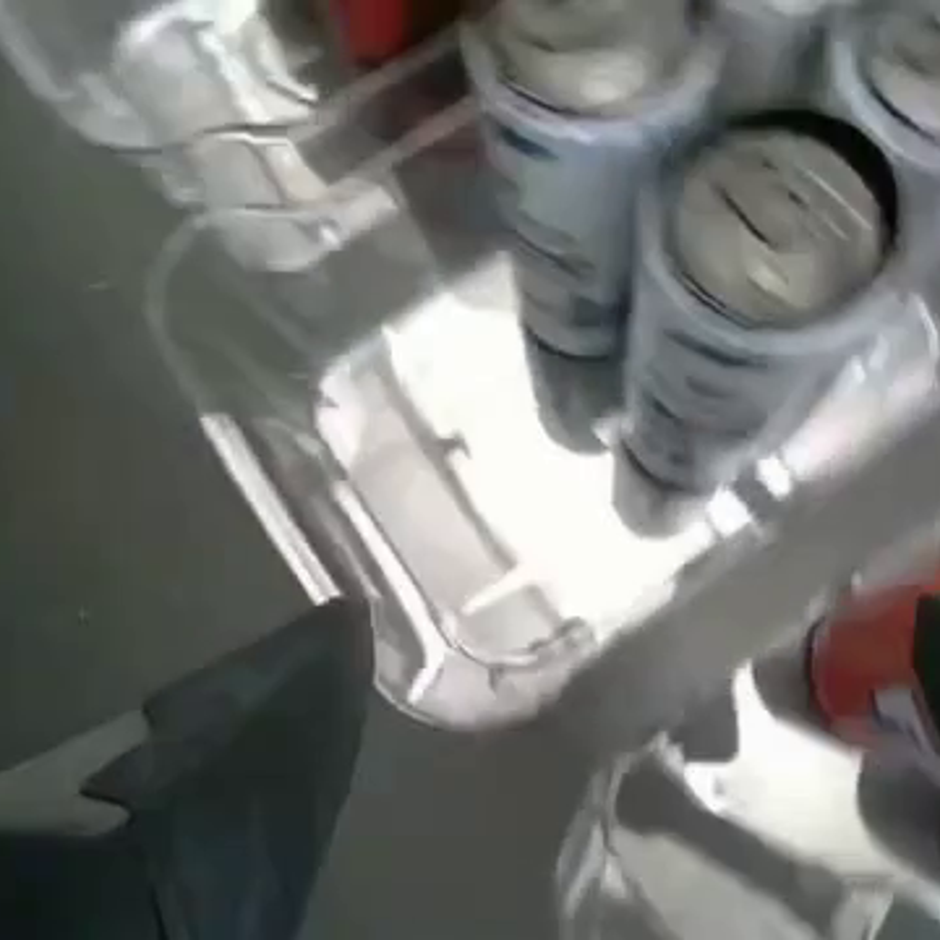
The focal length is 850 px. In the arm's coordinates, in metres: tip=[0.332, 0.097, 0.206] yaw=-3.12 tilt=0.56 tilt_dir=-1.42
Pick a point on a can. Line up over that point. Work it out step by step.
Can: at (596, 74)
Spot straight below the gripper: (637, 636)
Gap right in the picture ≈ -0.008 m
Gap up in the picture ≈ 0.121 m
Picture right, in the arm's axes = (cos(yaw), sin(yaw)) = (cos(-3.12), sin(-3.12)) = (-1.000, -0.022)
Picture up, in the arm's axes = (-sin(yaw), cos(yaw)) = (0.022, -1.000)
Move = gap right · picture right + gap up · picture up = -0.008 · (-1.000, -0.022) + 0.121 · (0.022, -1.000) = (0.011, -0.121) m
New position = tip + move = (0.332, 0.097) + (0.011, -0.121) = (0.343, -0.024) m
Length of the move = √(0.011² + (-0.121)²) = 0.121 m
Lined up already (within 0.02 m)? 0.121 ≥ 0.02, so no
